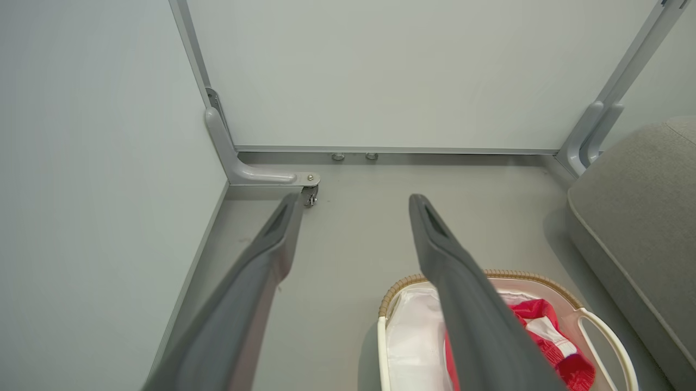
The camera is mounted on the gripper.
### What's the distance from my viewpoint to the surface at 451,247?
About 8 centimetres.

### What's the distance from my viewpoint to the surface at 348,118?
About 66 centimetres.

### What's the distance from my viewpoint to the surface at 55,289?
About 21 centimetres.

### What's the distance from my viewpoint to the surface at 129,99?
About 30 centimetres.

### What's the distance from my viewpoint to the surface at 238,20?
About 49 centimetres.

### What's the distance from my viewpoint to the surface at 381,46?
About 54 centimetres.

